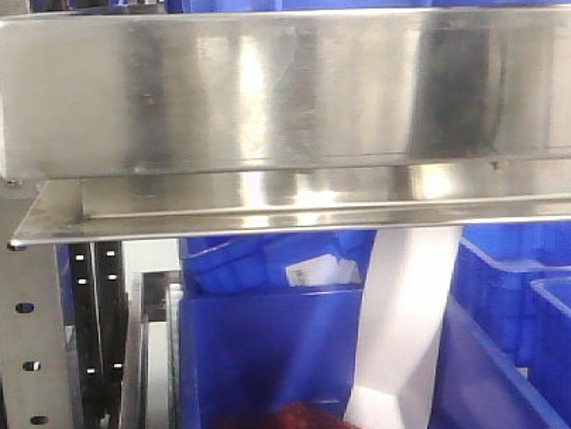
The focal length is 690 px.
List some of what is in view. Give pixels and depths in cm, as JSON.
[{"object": "blue bin behind", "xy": [495, 274], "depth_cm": 103.7}]
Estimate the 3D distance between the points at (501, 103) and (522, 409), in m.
0.487
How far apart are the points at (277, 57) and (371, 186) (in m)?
0.090
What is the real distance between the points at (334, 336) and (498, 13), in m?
0.690
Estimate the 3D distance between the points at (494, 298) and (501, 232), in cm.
43.7
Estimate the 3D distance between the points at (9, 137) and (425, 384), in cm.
76.3
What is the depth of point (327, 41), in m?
0.300
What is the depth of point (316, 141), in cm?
31.0
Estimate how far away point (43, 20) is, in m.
0.291
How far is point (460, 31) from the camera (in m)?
0.305
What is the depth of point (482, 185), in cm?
35.8
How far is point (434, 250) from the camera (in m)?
0.897
